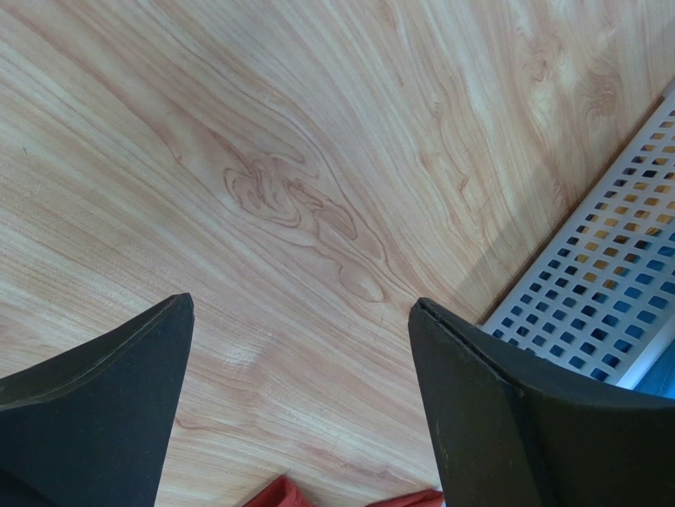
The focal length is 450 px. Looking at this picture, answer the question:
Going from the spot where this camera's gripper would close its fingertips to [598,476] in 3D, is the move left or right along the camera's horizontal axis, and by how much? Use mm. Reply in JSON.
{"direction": "right", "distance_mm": 46}

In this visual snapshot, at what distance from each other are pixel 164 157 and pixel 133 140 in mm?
12

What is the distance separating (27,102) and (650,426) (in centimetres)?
16.3

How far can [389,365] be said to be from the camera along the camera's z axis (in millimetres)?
304

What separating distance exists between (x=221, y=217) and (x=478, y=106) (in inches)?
5.97

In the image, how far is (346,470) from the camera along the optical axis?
0.334 metres

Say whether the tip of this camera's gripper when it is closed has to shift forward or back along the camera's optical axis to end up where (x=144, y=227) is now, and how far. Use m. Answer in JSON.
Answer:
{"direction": "forward", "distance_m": 0.019}

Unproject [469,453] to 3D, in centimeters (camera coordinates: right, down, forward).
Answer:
(2.8, 4.3, 9.9)

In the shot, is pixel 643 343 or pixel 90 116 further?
pixel 643 343

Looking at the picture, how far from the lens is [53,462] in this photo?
0.213 feet

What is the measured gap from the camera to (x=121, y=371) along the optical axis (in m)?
0.090

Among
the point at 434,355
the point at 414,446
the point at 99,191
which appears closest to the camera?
the point at 434,355

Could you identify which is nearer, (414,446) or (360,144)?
(360,144)

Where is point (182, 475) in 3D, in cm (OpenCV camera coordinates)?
(-8.3, 11.9, 23.7)

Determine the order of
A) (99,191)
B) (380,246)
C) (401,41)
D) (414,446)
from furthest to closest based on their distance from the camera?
(414,446)
(380,246)
(401,41)
(99,191)

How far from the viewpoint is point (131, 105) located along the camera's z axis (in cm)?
14.7

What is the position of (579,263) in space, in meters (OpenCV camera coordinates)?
(0.161, 0.006, 0.315)

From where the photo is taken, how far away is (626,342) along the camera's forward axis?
26.5cm

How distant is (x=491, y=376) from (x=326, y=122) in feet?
0.457

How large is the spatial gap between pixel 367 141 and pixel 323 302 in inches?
3.39

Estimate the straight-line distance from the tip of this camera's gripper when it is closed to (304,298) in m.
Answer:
0.085

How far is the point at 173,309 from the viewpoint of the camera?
126 millimetres

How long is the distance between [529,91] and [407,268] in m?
0.122

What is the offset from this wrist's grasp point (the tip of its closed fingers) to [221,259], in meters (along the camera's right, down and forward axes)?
(-0.038, -0.014, 0.045)

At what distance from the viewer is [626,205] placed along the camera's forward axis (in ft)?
1.041

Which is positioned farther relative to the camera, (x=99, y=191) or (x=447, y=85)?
(x=447, y=85)

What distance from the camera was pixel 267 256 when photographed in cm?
20.8
